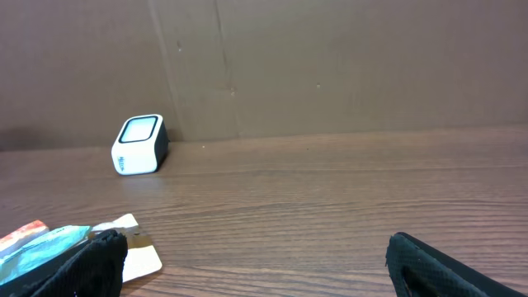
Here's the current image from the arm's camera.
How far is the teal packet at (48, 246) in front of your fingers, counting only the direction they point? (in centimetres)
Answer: Approx. 16.2cm
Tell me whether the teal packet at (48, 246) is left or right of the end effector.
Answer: Left
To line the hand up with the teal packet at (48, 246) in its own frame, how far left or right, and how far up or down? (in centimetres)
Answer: 25.3cm left, 16.5cm down
